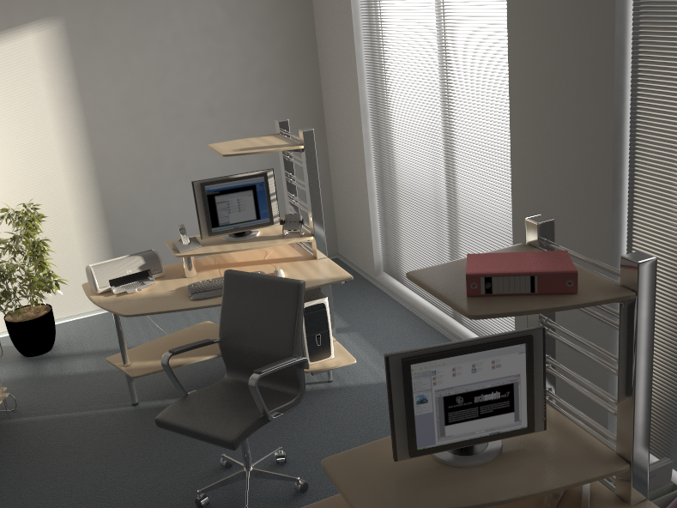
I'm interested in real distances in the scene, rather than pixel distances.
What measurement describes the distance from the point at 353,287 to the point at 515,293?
4.10 metres

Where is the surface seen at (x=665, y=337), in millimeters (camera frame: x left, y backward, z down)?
(-1485, -3407, 380)

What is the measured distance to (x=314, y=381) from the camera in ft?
16.0

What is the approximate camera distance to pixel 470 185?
15.4 ft

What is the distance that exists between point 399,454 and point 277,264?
2569mm

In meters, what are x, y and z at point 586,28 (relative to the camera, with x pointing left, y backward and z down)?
(-1.11, -3.34, -1.01)

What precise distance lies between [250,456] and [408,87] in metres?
2.64

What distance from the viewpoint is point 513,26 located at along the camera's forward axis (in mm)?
3834

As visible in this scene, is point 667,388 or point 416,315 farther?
point 416,315

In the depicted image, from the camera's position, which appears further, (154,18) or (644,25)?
(154,18)

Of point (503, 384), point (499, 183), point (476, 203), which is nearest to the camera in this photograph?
point (503, 384)

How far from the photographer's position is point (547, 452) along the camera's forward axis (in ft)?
8.07

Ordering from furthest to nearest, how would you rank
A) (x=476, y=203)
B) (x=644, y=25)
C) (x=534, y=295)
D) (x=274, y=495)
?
(x=476, y=203) > (x=274, y=495) > (x=644, y=25) > (x=534, y=295)

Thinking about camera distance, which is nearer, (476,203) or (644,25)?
(644,25)

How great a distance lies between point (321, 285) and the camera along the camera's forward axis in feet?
14.7

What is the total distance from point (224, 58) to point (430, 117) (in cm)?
202

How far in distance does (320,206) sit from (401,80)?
118 cm

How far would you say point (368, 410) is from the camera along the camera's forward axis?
449 cm

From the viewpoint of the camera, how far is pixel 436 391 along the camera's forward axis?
7.75 ft

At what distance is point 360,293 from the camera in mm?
6180

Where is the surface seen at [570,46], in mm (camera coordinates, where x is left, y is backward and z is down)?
(-1073, -3469, -960)

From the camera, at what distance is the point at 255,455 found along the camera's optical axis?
419cm

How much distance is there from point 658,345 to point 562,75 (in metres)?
1.34
